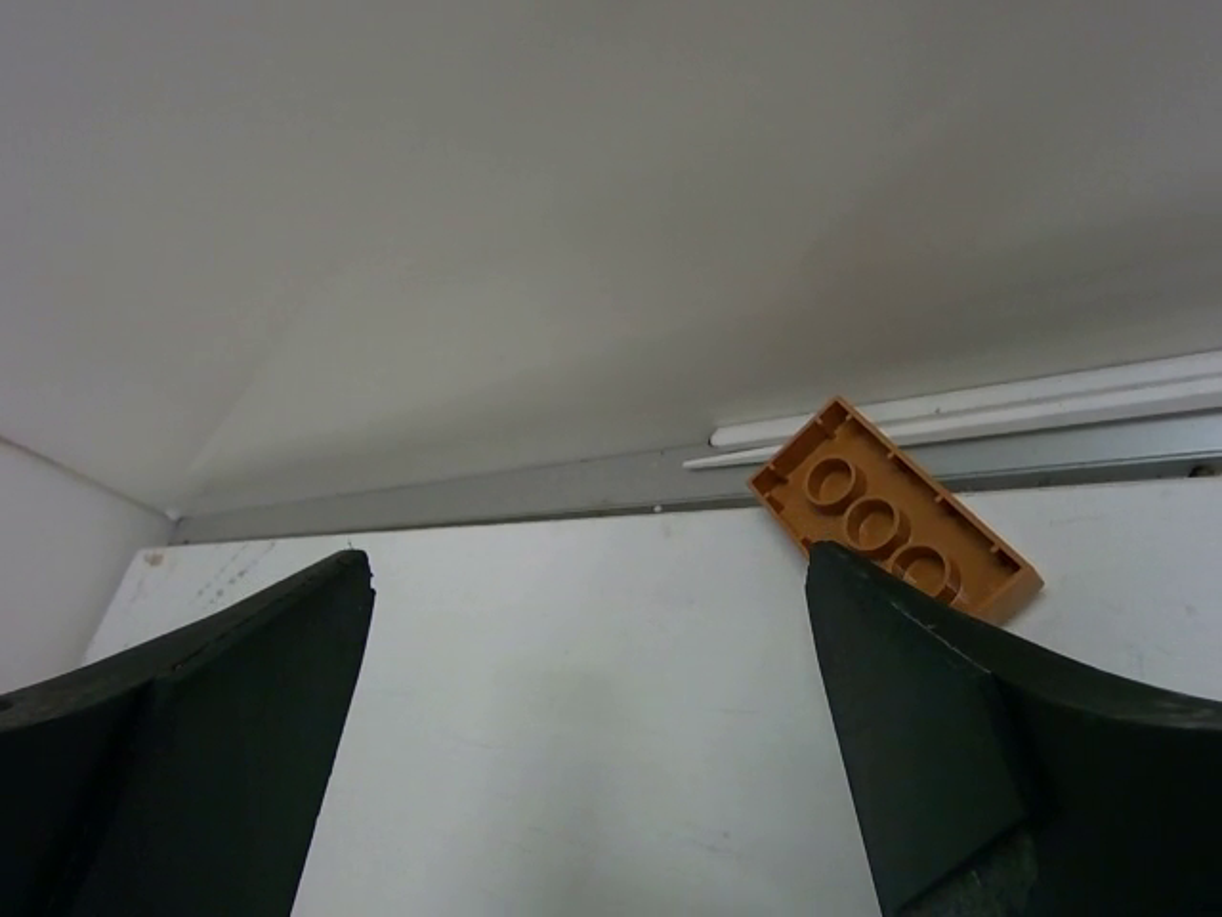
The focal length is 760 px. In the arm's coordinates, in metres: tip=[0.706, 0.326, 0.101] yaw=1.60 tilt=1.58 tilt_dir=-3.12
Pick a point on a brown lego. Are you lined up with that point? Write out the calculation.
Brown lego: pixel (842, 486)
Where the gripper would land if it went straight down: (741, 662)
Offset right in the image ~ 0.038 m
Offset up in the image ~ 0.030 m
Image right, in the arm's axes = (cos(yaw), sin(yaw)) = (cos(1.60), sin(1.60)) = (-0.029, 1.000)
Image up, in the arm's axes = (-sin(yaw), cos(yaw)) = (-1.000, -0.029)
Move = offset right * image right + offset up * image up = 0.038 * (-0.029, 1.000) + 0.030 * (-1.000, -0.029) = (-0.031, 0.037) m
Target = tip + move = (0.706, 0.326) + (-0.031, 0.037) = (0.675, 0.363) m
Length of the move = sqrt((-0.031)**2 + 0.037**2) = 0.048 m
Lined up (within 0.02 m)? 0.048 >= 0.02, so no
